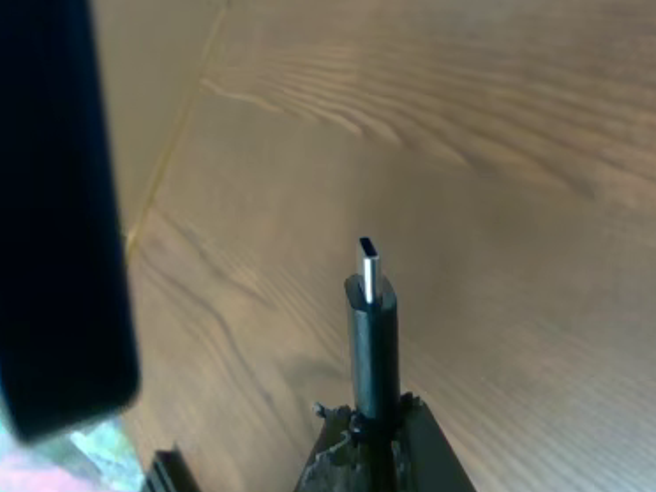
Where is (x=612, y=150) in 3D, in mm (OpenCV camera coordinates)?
(165, -55, 319)

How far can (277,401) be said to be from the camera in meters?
0.509

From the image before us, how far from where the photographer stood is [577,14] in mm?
362

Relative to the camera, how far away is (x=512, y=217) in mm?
362

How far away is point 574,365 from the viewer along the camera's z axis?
1.000ft

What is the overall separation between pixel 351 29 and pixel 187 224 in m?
0.337

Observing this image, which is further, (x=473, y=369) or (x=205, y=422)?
(x=205, y=422)

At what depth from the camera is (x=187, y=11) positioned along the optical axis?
2.762 feet

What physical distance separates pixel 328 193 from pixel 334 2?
0.232 metres

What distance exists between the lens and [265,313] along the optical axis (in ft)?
1.833

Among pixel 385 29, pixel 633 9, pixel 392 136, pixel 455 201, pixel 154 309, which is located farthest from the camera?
pixel 154 309

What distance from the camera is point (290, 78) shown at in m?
0.646

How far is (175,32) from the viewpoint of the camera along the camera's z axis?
84.2cm

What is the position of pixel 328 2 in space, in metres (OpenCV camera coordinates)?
(0.002, -0.268, 0.626)

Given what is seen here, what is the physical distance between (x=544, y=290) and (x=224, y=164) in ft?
1.582

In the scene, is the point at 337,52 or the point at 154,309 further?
the point at 154,309

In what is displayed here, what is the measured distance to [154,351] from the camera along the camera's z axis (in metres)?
0.739

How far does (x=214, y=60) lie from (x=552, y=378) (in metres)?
0.700

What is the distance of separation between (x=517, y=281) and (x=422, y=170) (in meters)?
0.131

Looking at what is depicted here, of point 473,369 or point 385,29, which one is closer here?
point 473,369

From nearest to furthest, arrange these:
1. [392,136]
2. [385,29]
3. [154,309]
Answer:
[392,136], [385,29], [154,309]

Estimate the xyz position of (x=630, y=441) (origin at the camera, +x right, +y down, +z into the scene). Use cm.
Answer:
(15.0, 9.7, 27.3)

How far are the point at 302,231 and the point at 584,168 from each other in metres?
0.280
